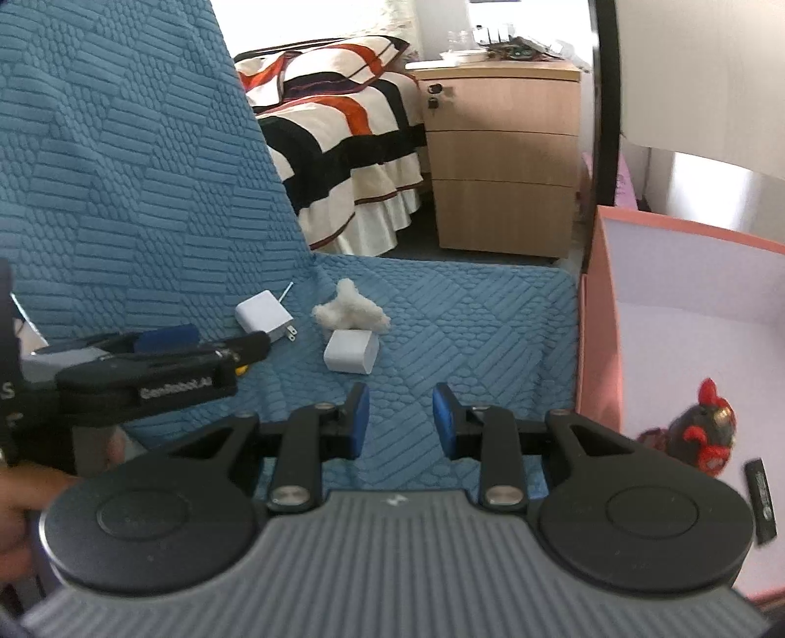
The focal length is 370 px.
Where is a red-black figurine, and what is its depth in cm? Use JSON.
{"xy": [701, 437], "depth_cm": 15.2}
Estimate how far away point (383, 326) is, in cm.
36.1
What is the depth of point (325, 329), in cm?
39.3
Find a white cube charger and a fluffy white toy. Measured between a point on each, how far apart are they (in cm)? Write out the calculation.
White cube charger: pixel (350, 351), depth ≈ 34.6 cm
Fluffy white toy: pixel (350, 311), depth ≈ 36.8 cm
Difference in the image plane ≈ 3.8 cm
Depth difference = 36.8 - 34.6 = 2.2 cm
Straight-line distance = √(difference in the image plane² + depth difference²) = √(3.8² + 2.2²) = 4.4 cm
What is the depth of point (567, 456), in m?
0.066
